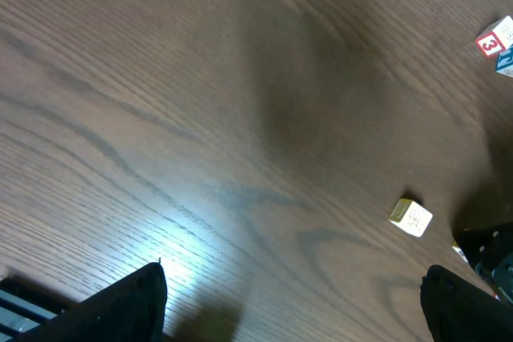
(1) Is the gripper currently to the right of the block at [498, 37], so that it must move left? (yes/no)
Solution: No
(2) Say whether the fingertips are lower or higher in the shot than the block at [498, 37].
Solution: Lower
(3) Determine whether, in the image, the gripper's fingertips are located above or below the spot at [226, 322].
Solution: Above
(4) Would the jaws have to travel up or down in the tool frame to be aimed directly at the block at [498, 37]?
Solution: Up
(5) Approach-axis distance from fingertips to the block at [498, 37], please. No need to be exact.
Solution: 33 cm
